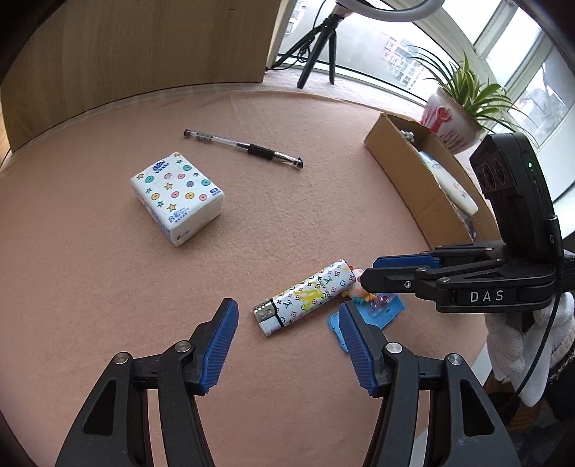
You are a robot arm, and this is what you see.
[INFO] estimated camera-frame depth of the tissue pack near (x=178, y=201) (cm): 15
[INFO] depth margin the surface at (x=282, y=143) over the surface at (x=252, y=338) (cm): 11
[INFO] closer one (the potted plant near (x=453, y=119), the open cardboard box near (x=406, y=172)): open cardboard box
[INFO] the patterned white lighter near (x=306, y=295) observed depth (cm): 16
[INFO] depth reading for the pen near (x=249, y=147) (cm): 22
